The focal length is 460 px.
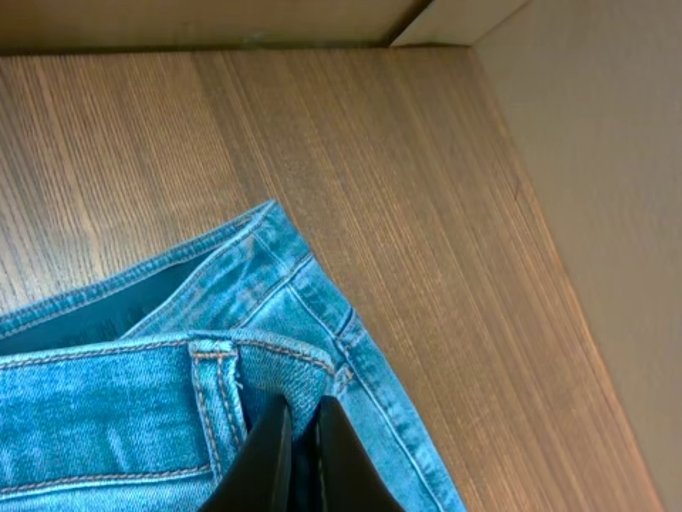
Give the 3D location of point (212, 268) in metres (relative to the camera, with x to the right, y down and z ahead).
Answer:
(-0.070, 0.007, 0.247)

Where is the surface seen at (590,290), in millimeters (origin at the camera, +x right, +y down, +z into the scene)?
(216, 30, 415)

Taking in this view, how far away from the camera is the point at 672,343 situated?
375mm

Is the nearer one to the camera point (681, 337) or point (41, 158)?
point (41, 158)

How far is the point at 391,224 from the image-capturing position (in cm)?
33.3

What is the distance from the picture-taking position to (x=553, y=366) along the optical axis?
0.386 metres

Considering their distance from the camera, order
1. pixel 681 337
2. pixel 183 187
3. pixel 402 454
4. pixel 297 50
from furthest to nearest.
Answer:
pixel 681 337
pixel 297 50
pixel 402 454
pixel 183 187

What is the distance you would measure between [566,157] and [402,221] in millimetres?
168

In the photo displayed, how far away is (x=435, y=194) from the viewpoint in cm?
36.6

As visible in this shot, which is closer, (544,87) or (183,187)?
(183,187)

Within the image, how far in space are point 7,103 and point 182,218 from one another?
0.102 meters

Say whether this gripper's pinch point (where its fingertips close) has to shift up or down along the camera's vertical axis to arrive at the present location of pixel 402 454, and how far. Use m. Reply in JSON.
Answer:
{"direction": "down", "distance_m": 0.088}

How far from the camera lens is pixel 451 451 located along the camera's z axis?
0.308 metres

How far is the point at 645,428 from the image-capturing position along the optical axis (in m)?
0.408

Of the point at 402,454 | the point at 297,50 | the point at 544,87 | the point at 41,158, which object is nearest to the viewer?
the point at 41,158

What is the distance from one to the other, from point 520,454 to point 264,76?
0.322 meters

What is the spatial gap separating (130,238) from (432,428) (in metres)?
0.220

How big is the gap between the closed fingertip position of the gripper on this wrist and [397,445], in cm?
21.1

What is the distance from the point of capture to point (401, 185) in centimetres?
34.9

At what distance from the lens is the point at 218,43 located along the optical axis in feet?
0.966

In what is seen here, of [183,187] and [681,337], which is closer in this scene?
[183,187]

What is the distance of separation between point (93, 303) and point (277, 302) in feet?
0.316

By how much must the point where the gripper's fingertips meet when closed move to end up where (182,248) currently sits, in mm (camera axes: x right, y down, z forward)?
(-78, -38, 149)

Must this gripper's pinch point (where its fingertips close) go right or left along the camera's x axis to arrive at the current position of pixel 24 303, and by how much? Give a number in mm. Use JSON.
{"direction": "left", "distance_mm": 136}

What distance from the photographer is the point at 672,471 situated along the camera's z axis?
400 mm

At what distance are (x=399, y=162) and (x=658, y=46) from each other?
19.1 centimetres

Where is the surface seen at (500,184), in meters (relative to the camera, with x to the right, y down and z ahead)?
(0.139, -0.063, 0.414)
